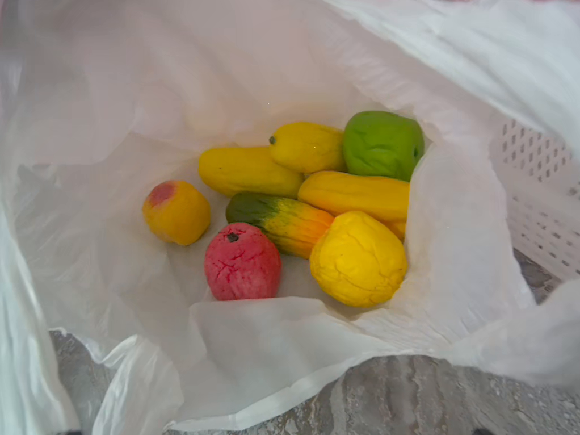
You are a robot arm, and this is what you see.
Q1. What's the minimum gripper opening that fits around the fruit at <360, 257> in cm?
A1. 6.7 cm or so.

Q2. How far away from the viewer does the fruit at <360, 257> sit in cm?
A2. 28.9 cm from the camera.

